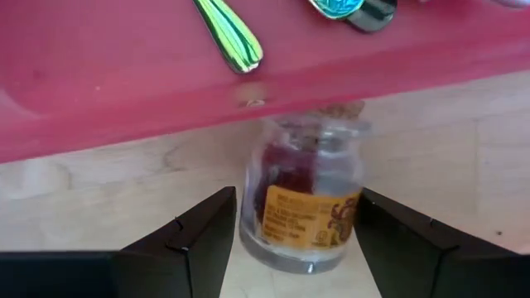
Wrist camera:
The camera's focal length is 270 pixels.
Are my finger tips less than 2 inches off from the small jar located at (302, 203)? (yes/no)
Yes.
